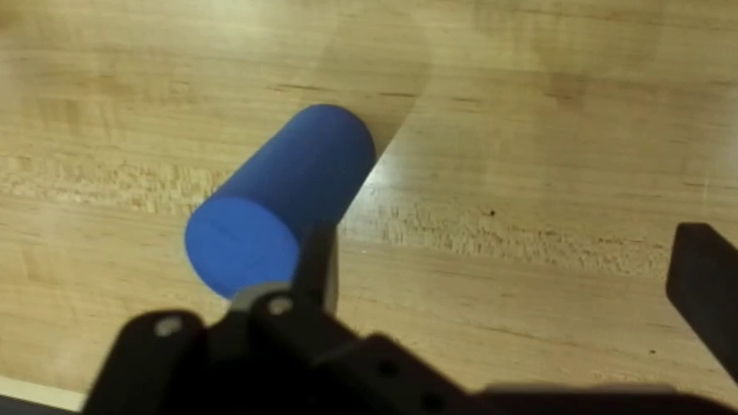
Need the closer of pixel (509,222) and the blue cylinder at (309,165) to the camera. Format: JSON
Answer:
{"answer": "blue cylinder at (309,165)"}
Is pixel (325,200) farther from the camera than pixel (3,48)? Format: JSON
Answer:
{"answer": false}
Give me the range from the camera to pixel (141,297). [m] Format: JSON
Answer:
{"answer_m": 0.308}
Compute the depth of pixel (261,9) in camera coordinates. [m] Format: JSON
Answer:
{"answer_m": 0.220}
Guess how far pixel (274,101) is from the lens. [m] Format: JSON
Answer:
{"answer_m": 0.236}
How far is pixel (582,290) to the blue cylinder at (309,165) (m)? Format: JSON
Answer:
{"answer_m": 0.120}
